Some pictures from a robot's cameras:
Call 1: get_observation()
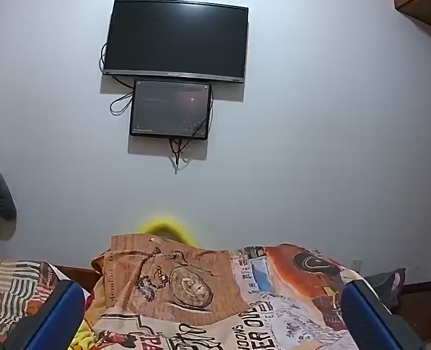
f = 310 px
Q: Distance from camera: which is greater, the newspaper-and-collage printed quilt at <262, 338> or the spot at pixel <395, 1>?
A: the spot at pixel <395, 1>
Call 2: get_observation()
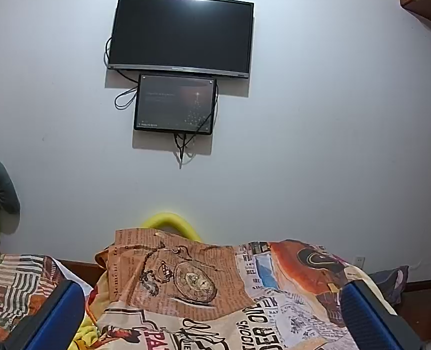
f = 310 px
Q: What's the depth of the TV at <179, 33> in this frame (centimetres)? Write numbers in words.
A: one hundred forty-nine centimetres
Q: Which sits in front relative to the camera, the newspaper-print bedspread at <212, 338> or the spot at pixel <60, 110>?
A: the newspaper-print bedspread at <212, 338>
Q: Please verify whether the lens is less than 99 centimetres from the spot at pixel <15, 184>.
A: no
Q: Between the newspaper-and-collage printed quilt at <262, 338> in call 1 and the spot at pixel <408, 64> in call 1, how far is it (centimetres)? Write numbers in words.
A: two hundred six centimetres
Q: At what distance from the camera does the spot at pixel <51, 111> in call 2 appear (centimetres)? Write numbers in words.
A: one hundred fifty-two centimetres
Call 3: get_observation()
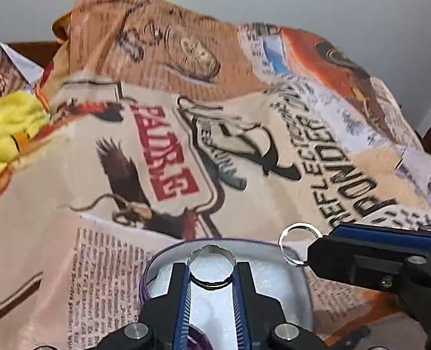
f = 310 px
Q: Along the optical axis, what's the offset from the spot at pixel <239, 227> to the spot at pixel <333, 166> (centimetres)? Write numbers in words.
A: eight centimetres
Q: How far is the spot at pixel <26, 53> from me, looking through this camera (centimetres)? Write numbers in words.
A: seventy-one centimetres
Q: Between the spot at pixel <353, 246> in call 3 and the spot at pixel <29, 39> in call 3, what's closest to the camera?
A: the spot at pixel <353, 246> in call 3
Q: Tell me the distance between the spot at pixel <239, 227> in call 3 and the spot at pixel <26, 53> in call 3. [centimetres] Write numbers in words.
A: eighty-two centimetres
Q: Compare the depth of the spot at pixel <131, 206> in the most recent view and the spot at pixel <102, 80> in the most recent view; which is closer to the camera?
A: the spot at pixel <131, 206> in the most recent view
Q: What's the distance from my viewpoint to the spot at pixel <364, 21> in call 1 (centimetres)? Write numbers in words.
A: one hundred sixty-seven centimetres
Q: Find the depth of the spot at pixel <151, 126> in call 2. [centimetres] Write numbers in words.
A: one hundred fifty-two centimetres
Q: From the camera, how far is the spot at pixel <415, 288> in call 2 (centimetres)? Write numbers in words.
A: one hundred ninety-two centimetres
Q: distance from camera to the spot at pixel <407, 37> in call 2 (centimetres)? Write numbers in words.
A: one hundred sixty-eight centimetres
